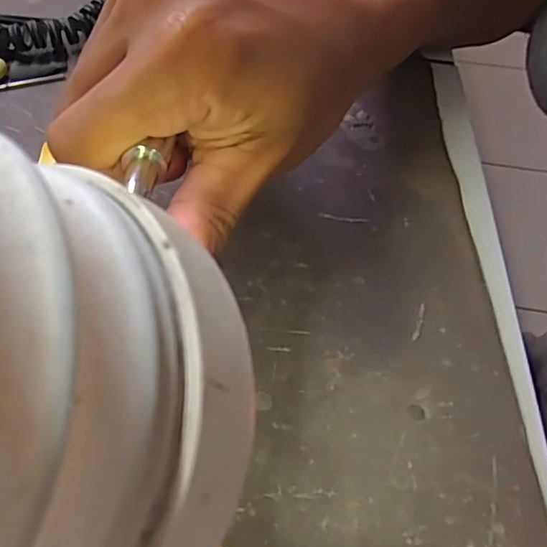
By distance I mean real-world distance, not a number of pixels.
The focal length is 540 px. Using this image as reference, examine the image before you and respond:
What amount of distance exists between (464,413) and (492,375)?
0.065 ft

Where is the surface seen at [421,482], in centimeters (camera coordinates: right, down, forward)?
(4.3, 6.5, 19.2)

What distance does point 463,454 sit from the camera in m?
0.201

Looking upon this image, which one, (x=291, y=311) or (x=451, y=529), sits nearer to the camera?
(x=451, y=529)

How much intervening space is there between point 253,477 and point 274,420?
2.0 cm

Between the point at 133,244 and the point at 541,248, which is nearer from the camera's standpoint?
the point at 133,244

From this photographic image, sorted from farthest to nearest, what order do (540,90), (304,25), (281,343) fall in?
(540,90), (281,343), (304,25)

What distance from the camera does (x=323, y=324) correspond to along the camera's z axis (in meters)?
0.214

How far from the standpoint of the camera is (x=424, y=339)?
221 millimetres

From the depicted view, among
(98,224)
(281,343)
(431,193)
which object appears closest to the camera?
(98,224)

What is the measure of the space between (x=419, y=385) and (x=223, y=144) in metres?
0.113

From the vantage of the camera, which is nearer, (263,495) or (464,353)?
(263,495)

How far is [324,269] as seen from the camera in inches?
8.94

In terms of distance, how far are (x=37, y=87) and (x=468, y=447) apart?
0.242m

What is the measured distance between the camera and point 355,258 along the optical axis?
233 mm

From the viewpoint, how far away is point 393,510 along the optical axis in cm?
18.5

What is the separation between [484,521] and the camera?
190mm

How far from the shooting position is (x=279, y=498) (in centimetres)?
17.8

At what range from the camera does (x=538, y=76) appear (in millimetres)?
337

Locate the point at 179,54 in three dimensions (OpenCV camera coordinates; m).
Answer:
(-0.024, -0.054, 0.127)

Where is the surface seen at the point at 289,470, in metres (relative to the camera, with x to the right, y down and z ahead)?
(0.002, 0.062, 0.183)

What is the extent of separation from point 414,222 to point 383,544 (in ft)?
0.419
